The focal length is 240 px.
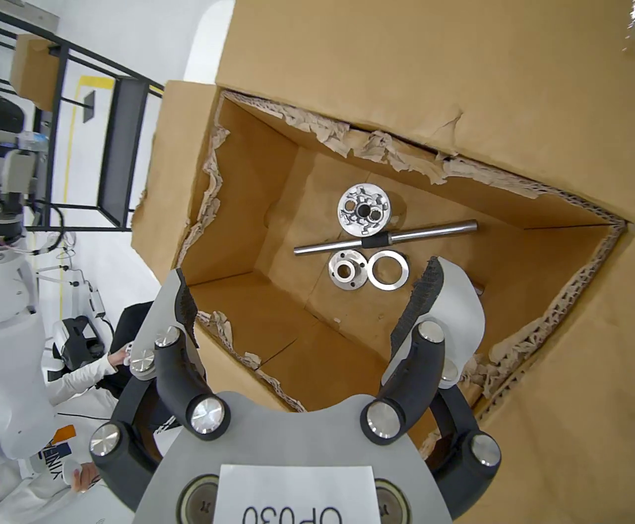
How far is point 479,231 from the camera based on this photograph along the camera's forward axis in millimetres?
251

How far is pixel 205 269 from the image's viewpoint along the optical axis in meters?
0.312

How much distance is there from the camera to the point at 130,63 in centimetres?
175.1

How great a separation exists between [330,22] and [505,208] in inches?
7.85

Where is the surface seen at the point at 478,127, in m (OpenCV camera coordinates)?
(0.095, -0.069, 0.120)

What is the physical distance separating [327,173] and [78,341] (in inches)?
115.34

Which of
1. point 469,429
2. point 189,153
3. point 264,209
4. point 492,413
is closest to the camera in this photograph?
point 469,429

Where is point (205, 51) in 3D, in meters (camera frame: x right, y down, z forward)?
(-0.188, -0.388, 0.432)

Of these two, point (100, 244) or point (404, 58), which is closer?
point (404, 58)

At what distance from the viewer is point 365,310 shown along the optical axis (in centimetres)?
32.3

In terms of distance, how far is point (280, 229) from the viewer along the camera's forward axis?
0.378 meters

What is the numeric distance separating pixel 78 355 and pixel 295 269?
2.771 metres

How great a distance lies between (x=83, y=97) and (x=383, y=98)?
3394mm

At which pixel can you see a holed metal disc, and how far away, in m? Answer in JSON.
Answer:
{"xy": [364, 209], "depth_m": 0.264}

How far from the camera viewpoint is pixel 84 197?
2.319m

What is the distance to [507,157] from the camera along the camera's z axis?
115mm

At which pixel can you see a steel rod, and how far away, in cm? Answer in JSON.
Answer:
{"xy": [389, 239], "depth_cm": 28.7}

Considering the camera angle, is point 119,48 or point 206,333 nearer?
point 206,333

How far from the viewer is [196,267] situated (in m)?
0.298

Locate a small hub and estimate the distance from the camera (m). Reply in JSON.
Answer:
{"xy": [346, 268], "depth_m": 0.331}

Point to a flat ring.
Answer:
(388,268)
